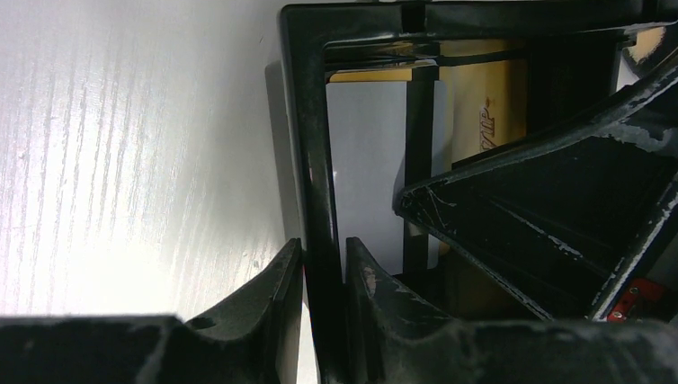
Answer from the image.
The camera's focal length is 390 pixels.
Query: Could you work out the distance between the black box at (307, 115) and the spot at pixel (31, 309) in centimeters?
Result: 14.3cm
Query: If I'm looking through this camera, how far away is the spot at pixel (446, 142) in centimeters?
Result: 17.1cm
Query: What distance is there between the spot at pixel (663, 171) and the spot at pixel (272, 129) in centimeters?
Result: 13.6cm
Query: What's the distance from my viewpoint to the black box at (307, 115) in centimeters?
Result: 10.6cm
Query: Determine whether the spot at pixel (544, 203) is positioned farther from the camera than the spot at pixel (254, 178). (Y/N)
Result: N
